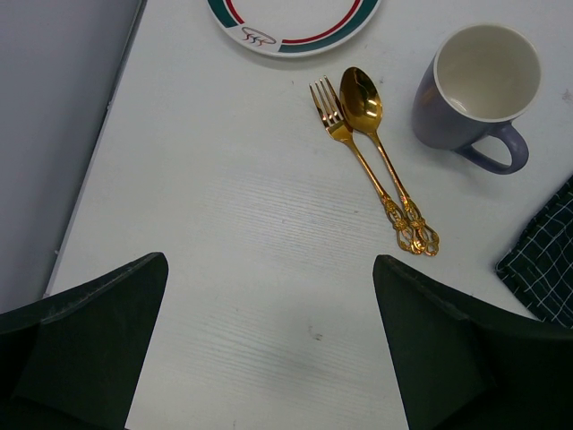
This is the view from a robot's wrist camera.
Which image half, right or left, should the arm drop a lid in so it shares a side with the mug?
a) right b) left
a
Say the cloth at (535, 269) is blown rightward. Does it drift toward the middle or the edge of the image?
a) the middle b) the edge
b
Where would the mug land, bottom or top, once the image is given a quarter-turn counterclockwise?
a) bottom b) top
b
